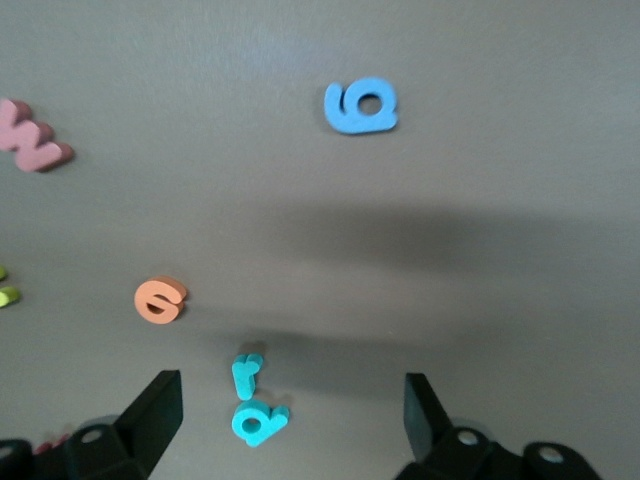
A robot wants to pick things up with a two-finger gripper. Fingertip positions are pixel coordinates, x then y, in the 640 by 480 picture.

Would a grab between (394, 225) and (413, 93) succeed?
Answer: No

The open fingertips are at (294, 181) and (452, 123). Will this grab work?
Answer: No

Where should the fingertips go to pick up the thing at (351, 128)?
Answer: [[358, 58], [361, 155]]

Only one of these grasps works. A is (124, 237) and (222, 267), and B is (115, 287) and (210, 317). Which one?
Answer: B

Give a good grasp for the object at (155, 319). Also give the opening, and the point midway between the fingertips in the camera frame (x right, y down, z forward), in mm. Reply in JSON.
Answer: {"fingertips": [[133, 264], [192, 326]], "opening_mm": 47, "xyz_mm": [-89, 30, 215]}

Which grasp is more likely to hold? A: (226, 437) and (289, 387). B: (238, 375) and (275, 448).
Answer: A

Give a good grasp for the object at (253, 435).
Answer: [[221, 421], [304, 411]]

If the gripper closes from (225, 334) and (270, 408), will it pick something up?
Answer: No

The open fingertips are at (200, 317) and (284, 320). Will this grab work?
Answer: No

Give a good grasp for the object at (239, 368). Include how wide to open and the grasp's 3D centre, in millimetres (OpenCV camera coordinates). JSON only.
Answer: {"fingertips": [[216, 373], [285, 366]], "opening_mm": 41, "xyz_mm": [-42, 75, 224]}

